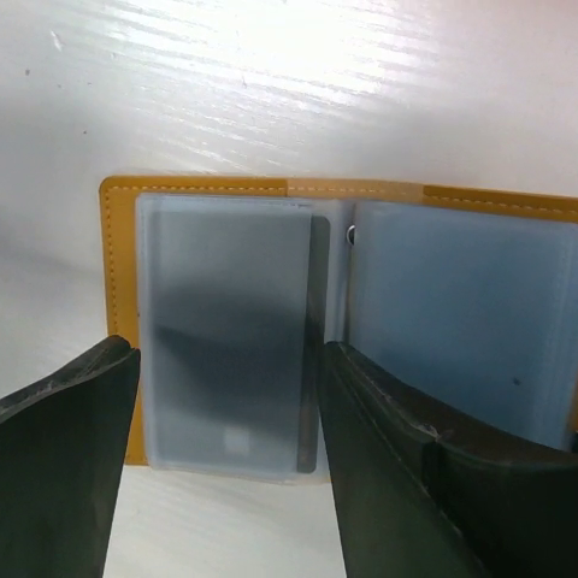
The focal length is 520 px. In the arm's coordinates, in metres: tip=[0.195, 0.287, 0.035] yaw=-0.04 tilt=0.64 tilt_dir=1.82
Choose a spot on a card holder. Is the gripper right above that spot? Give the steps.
Card holder: pixel (472, 285)
Where the gripper would land: (236, 330)
Error right in the picture ≈ 0.062 m
Error up in the picture ≈ 0.026 m
Picture right, in the arm's axes = (cos(yaw), sin(yaw)) = (cos(-0.04), sin(-0.04)) = (0.999, -0.040)
Picture up, in the arm's axes = (-sin(yaw), cos(yaw)) = (0.040, 0.999)
Move = error right × picture right + error up × picture up = 0.062 × (0.999, -0.040) + 0.026 × (0.040, 0.999) = (0.063, 0.023) m
Goal = tip + move = (0.195, 0.287) + (0.063, 0.023) = (0.258, 0.310) m
Length of the move = √(0.063² + 0.023²) = 0.067 m
Lined up (within 0.02 m)? 0.067 ≥ 0.02, so no
